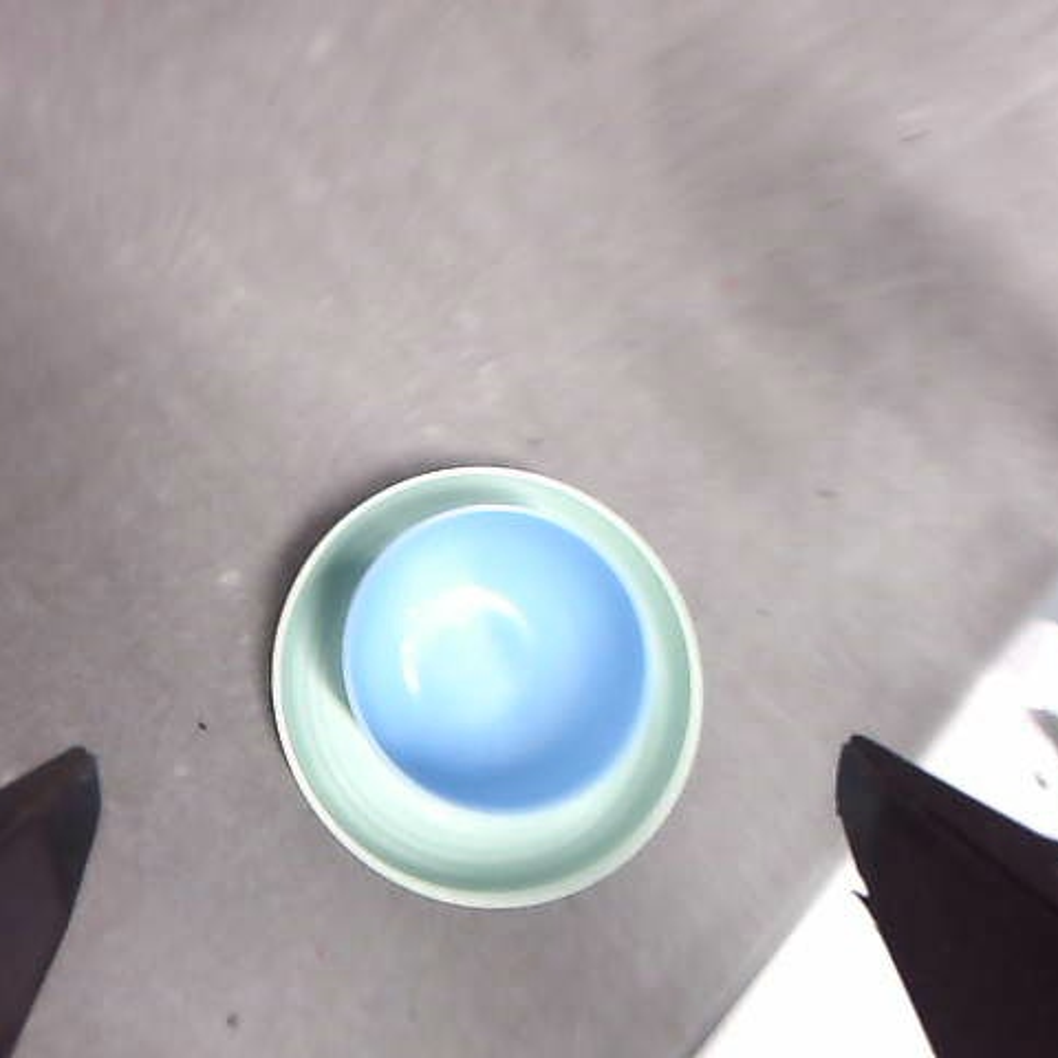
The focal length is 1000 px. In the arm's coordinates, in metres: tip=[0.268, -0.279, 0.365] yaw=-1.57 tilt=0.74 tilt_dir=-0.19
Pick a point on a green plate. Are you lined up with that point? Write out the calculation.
Green plate: at (318, 730)
Spot straight below the gripper: (346, 879)
Error right in the image: about -0.016 m
Error up in the image: about 0.062 m
Image right, in the arm's axes = (cos(yaw), sin(yaw)) = (cos(-1.57), sin(-1.57)) = (0.001, -1.000)
Image up, in the arm's axes = (-sin(yaw), cos(yaw)) = (1.000, 0.001)
Move = error right * image right + error up * image up = -0.016 * (0.001, -1.000) + 0.062 * (1.000, 0.001) = (0.062, 0.016) m
Target = tip + move = (0.268, -0.279) + (0.062, 0.016) = (0.330, -0.263) m
Length of the move = sqrt(0.062^2 + 0.016^2) = 0.064 m
Lined up (within 0.02 m)? 0.064 >= 0.02, so no
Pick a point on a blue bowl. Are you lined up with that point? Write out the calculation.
Blue bowl: at (494, 653)
Spot straight below the gripper: (346, 879)
Error right in the image: about 0.065 m
Error up in the image: about 0.101 m
Image right, in the arm's axes = (cos(yaw), sin(yaw)) = (cos(-1.57), sin(-1.57)) = (0.001, -1.000)
Image up, in the arm's axes = (-sin(yaw), cos(yaw)) = (1.000, 0.001)
Move = error right * image right + error up * image up = 0.065 * (0.001, -1.000) + 0.101 * (1.000, 0.001) = (0.101, -0.065) m
Target = tip + move = (0.268, -0.279) + (0.101, -0.065) = (0.369, -0.344) m
Length of the move = sqrt(0.101^2 + (-0.065)^2) = 0.120 m
Lined up (within 0.02 m)? 0.120 >= 0.02, so no
